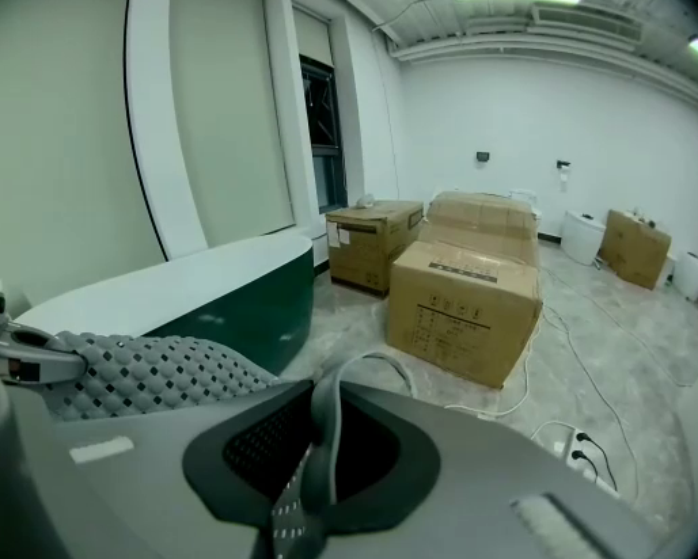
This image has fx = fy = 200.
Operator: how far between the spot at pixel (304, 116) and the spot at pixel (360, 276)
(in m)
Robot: 1.184 m
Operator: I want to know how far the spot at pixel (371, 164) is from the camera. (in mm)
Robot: 1981 mm
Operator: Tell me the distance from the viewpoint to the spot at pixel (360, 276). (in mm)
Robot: 1336 mm
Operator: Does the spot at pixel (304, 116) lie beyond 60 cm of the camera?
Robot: Yes
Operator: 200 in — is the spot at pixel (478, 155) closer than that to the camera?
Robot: Yes
